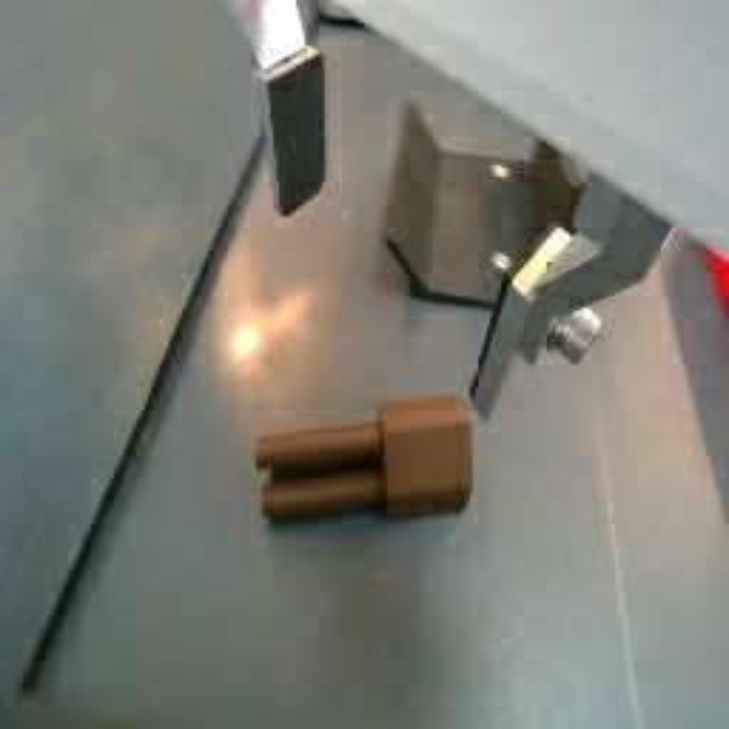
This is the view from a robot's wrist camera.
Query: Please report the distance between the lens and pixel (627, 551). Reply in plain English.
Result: Approximately 8.3 inches.
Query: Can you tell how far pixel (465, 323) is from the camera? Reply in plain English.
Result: 11.0 inches.
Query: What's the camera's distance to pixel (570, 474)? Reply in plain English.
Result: Pixel (570, 474) sits about 9.1 inches away.
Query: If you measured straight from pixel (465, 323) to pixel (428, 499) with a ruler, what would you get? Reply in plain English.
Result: About 4.1 inches, straight-line.
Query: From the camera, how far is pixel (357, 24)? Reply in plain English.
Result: I'd say 18.9 inches.
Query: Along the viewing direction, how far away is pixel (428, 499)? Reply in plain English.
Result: That's 8.2 inches.
